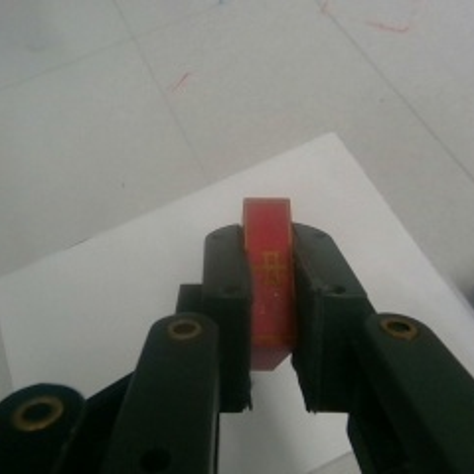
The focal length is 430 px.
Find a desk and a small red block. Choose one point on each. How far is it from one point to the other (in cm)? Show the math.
Desk: pixel (449, 109), depth ≈ 17.8 cm
Small red block: pixel (267, 283), depth ≈ 9.3 cm
Offset across the image ≈ 10.6 cm
Depth offset = 17.8 - 9.3 = 8.5 cm
Distance = sqrt(offset across the image^2 + depth offset^2) = sqrt(10.6^2 + 8.5^2) = 13.6 cm
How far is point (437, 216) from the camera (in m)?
0.158
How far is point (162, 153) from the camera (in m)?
0.184
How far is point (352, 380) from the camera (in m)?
0.077
